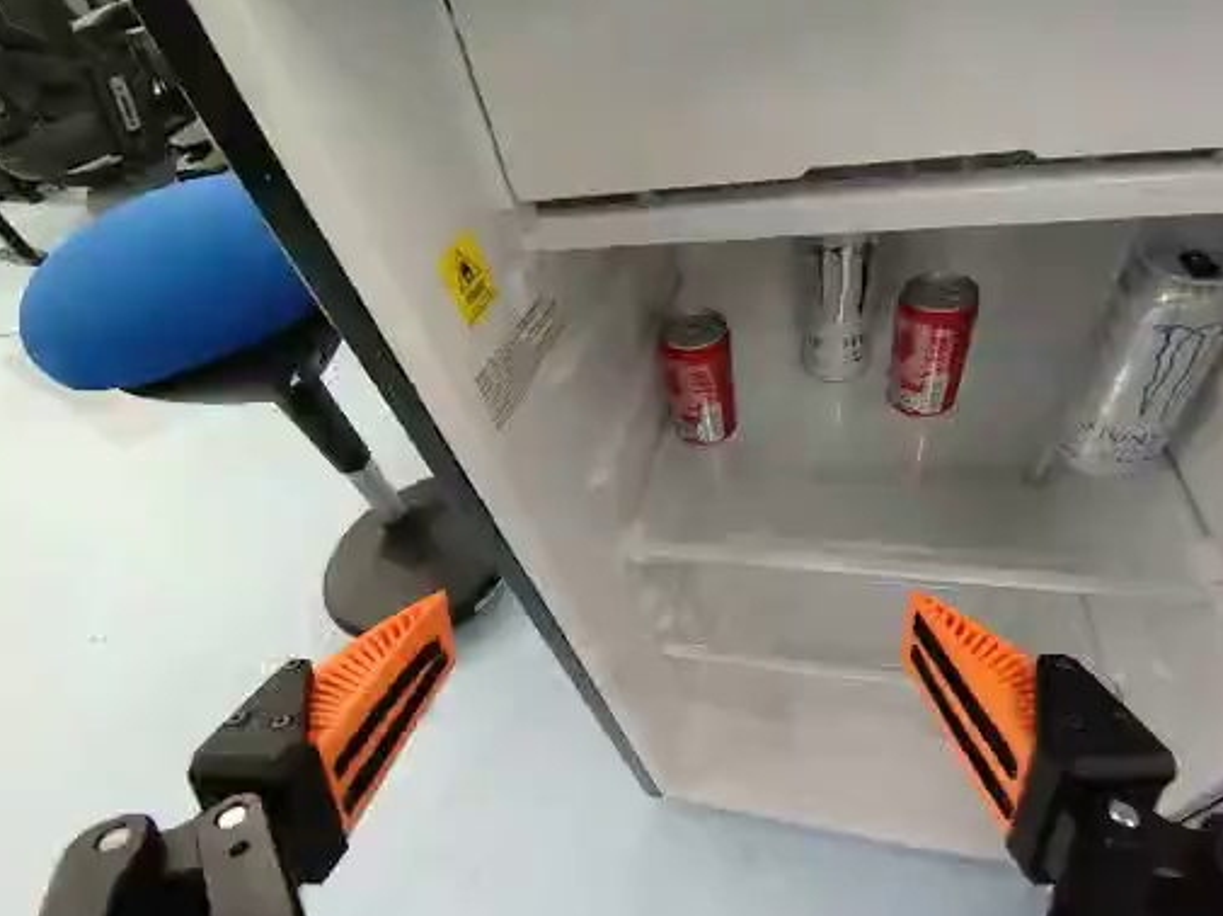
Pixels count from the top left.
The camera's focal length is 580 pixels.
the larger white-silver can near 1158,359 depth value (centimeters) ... 33.8
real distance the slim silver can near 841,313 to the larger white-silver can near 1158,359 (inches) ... 8.4
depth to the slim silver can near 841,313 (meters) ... 0.477
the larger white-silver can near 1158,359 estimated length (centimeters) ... 14.7
